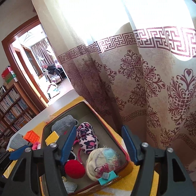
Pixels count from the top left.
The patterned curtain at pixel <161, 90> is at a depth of 21.0 centimetres.
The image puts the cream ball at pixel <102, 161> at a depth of 11.9 centimetres.
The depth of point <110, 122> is 64.1 centimetres.
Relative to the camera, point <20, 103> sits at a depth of 125.9 centimetres.
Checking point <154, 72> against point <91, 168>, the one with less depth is point <91, 168>.
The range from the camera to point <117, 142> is 13.1 centimetres.
